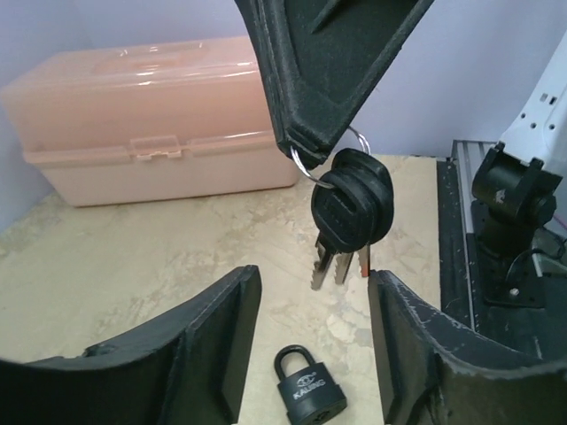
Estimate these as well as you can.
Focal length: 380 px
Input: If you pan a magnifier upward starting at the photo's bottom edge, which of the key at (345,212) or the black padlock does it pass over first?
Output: the black padlock
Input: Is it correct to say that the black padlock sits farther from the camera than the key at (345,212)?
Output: yes
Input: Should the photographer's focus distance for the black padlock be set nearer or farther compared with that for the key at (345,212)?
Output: farther
